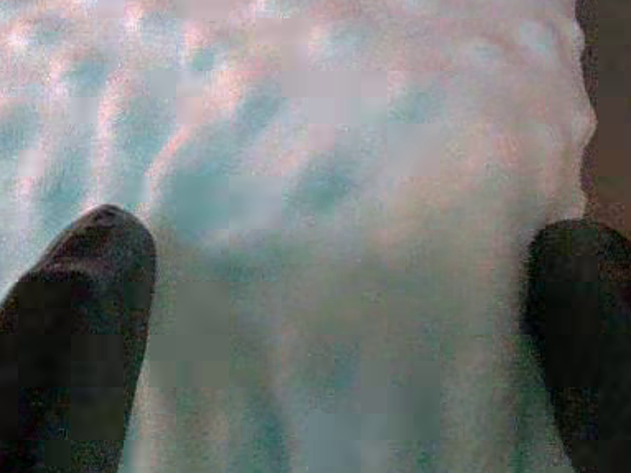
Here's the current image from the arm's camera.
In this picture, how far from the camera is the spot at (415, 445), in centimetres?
Around 9.6 cm.
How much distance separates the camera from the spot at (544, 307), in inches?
Around 3.7 in.
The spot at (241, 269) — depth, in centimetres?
Around 10.0 cm.
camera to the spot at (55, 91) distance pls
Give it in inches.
Around 4.6 in.
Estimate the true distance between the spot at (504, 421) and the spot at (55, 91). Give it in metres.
Around 0.093 m.
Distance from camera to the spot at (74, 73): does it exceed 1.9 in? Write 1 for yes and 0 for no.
1
